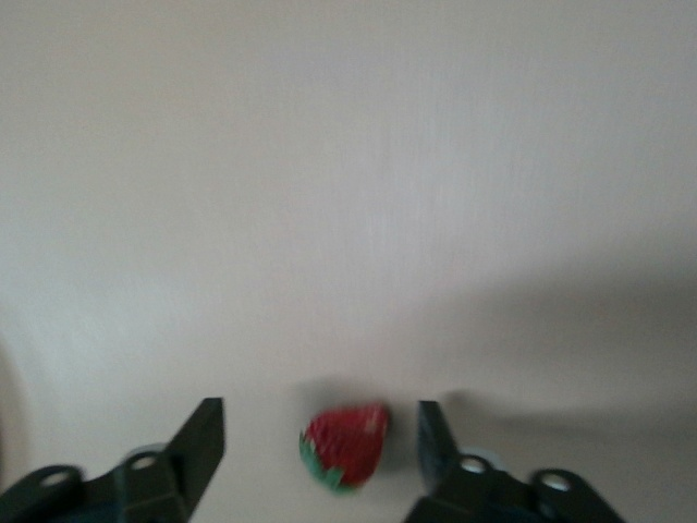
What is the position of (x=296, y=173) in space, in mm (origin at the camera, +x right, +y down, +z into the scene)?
(-24, -40, 189)

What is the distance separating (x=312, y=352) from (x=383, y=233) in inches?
2.50

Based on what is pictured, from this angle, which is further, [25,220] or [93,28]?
[25,220]

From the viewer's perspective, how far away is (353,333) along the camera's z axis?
0.599ft

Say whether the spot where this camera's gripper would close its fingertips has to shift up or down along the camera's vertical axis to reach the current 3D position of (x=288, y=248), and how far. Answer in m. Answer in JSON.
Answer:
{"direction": "up", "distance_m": 0.066}

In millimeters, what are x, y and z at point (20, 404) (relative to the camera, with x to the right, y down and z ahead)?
(-224, 96, 282)

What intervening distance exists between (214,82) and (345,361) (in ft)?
0.482

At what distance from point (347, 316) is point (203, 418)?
0.071m

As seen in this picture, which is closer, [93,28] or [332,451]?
[332,451]

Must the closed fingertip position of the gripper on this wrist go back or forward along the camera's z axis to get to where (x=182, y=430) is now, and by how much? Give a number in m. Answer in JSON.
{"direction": "back", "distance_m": 0.035}

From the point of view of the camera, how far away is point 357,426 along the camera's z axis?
17.2cm

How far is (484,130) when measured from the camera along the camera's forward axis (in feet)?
0.516

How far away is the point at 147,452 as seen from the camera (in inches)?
4.56

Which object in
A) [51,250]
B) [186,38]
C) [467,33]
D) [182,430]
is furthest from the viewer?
[51,250]

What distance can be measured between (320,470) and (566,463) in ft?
0.304

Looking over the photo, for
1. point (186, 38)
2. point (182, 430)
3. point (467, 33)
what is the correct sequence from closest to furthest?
point (182, 430) → point (467, 33) → point (186, 38)

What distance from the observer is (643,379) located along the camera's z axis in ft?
0.461

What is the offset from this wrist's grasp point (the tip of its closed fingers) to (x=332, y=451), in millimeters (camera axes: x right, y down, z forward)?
(3, 16, 4)

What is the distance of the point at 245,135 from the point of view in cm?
19.8

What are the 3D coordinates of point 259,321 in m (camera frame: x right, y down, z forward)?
(-0.044, 0.028, 0.201)

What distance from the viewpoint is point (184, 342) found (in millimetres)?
220

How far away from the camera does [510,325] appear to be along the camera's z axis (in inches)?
6.15

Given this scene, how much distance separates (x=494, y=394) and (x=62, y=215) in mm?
261

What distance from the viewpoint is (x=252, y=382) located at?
205mm

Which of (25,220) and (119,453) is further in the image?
(25,220)

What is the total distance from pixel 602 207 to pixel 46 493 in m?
0.179

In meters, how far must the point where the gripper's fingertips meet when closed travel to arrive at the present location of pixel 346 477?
0.027
